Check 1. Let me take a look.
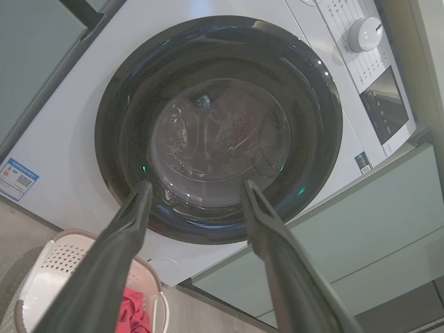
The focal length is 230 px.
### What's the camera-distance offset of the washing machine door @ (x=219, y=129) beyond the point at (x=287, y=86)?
7.2cm

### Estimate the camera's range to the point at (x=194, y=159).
52.3cm

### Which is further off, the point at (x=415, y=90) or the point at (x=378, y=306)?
the point at (x=378, y=306)

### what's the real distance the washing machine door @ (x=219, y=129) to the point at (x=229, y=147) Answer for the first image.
4.9cm

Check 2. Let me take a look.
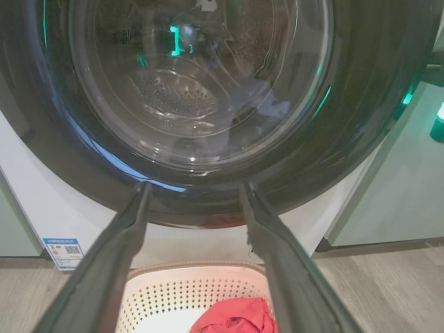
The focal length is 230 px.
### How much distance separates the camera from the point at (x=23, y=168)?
32.5cm

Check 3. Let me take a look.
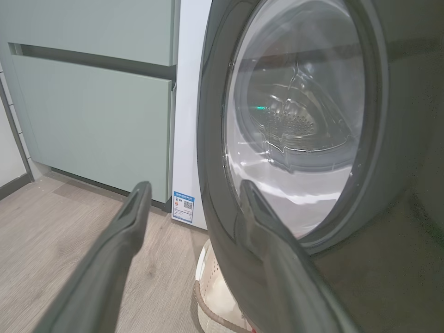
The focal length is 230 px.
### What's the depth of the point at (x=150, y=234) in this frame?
73.4cm

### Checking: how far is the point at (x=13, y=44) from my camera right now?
57.5cm

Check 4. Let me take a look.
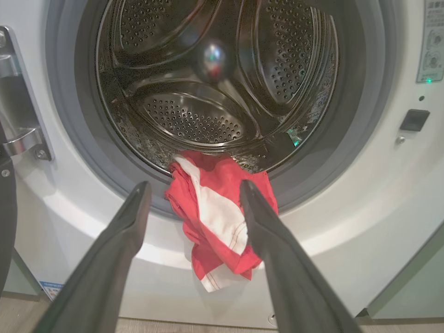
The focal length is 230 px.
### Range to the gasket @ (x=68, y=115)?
22.7cm

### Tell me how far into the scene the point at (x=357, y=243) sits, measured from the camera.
31.9cm

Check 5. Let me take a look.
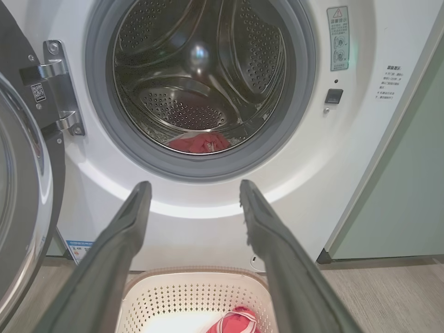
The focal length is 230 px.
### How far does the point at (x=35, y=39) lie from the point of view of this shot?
26.9cm

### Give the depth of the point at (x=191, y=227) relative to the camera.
48.6cm

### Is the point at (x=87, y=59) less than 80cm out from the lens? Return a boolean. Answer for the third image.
true

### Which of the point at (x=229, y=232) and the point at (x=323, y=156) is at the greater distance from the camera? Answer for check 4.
the point at (x=323, y=156)

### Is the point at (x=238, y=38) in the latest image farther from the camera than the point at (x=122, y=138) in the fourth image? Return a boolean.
true

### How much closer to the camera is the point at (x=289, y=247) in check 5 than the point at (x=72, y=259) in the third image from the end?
55.7cm

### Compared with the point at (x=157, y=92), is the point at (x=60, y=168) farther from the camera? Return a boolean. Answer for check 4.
false

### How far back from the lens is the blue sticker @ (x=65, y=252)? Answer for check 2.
45.9cm

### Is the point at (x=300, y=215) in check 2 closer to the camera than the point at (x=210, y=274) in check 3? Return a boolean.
true

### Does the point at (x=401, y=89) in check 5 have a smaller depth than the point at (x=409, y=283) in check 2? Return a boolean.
true

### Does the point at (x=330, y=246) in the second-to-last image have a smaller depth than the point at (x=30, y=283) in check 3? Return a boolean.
true

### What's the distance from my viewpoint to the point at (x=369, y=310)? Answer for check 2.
54.9cm

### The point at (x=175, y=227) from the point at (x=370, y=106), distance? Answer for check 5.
41.0cm

